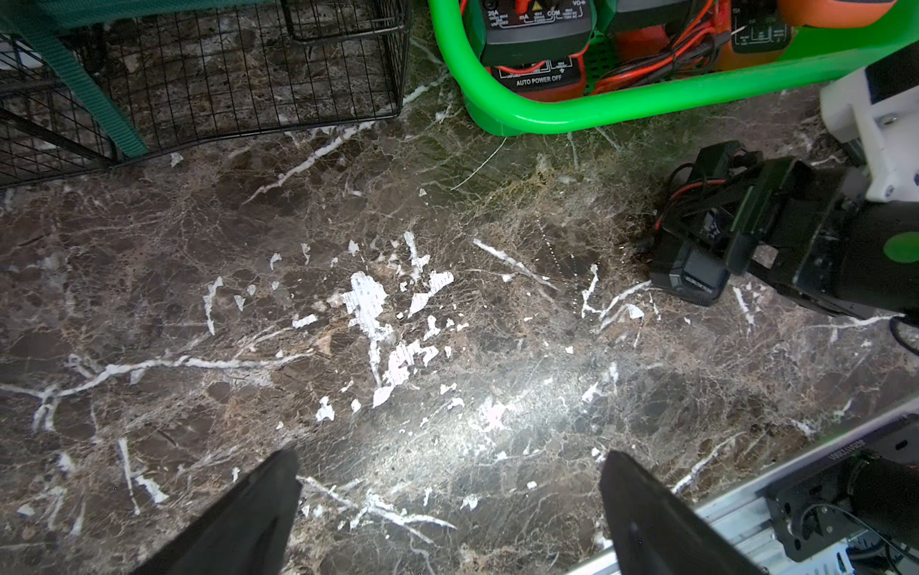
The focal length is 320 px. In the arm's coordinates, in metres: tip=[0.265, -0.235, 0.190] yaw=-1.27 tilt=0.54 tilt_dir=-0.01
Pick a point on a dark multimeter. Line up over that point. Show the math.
Dark multimeter: at (515, 30)
Spot straight below the gripper: (411, 361)
Offset right in the image ≈ 0.056 m
Offset up in the image ≈ 0.197 m
Image right, in the arm's axes = (cos(yaw), sin(yaw)) = (cos(-1.27), sin(-1.27)) = (0.296, -0.955)
Image up, in the arm's axes = (-sin(yaw), cos(yaw)) = (0.955, 0.296)
Move = offset right × image right + offset up × image up = 0.056 × (0.296, -0.955) + 0.197 × (0.955, 0.296) = (0.205, 0.005) m
Target = tip + move = (0.265, -0.235) + (0.205, 0.005) = (0.470, -0.230) m
Length of the move = √(0.205² + 0.005²) = 0.205 m
Lined up already (within 0.02 m)? 0.205 ≥ 0.02, so no
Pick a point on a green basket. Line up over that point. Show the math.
Green basket: at (828, 61)
Spot straight below the gripper: (411, 361)
Offset right in the image ≈ 0.262 m
Offset up in the image ≈ 0.191 m
Image right, in the arm's axes = (cos(yaw), sin(yaw)) = (cos(-1.27), sin(-1.27)) = (0.296, -0.955)
Image up, in the arm's axes = (-sin(yaw), cos(yaw)) = (0.955, 0.296)
Move = offset right × image right + offset up × image up = 0.262 × (0.296, -0.955) + 0.191 × (0.955, 0.296) = (0.260, -0.194) m
Target = tip + move = (0.265, -0.235) + (0.260, -0.194) = (0.525, -0.429) m
Length of the move = √(0.260² + (-0.194)²) = 0.324 m
Lined up already (within 0.02 m)? 0.324 ≥ 0.02, so no
